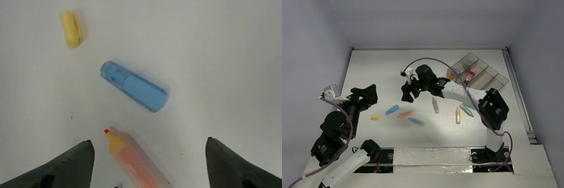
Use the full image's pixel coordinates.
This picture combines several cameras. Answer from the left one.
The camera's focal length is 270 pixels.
Q: Must the end effector translate rightward to align with the orange marker at [140, 170]? True or false?
A: false
Q: how much further does the gripper need to advance to be level with the orange marker at [140, 170]
A: Around 51 mm forward.
